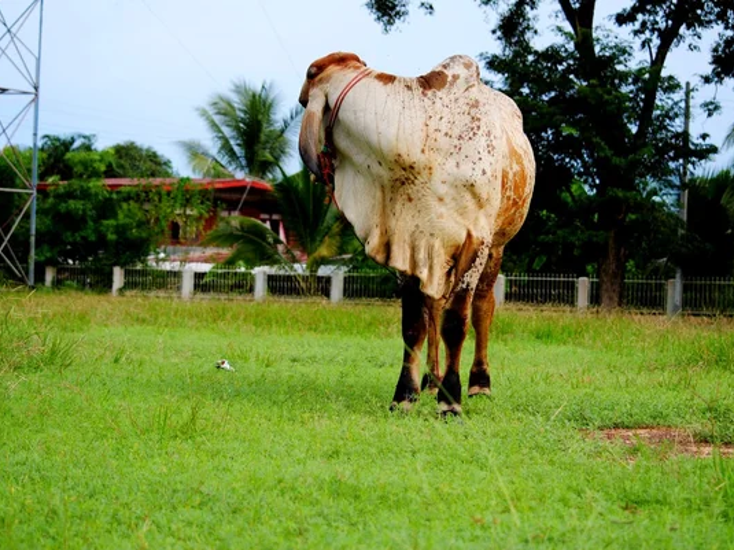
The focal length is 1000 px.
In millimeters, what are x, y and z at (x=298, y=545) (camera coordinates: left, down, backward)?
(215, 848, -3122)

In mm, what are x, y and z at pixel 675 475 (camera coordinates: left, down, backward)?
(-1228, 797, -3955)

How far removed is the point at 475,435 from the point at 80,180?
24.6 m

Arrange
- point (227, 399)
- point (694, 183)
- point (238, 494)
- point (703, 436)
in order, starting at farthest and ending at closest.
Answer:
1. point (694, 183)
2. point (227, 399)
3. point (703, 436)
4. point (238, 494)

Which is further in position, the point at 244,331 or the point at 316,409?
the point at 244,331

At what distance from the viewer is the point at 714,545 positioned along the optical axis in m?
3.10

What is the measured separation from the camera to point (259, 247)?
2612 centimetres

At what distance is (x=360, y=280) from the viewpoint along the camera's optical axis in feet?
82.2

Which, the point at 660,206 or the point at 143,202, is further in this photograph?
the point at 143,202

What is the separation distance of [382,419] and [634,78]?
17196 mm

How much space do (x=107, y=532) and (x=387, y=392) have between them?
353cm

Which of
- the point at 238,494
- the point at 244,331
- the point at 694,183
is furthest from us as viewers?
the point at 694,183

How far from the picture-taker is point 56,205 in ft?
88.7

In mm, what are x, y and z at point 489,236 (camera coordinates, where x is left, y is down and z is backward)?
(-683, -215, -5564)

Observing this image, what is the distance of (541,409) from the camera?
5.96 meters

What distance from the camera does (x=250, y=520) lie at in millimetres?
3406

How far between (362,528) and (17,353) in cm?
479

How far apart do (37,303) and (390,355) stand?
21.9ft

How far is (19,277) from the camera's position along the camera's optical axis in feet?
85.9

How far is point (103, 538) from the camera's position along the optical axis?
321 cm

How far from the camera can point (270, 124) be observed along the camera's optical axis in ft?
117

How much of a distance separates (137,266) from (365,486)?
2421cm

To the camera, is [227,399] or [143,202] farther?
[143,202]
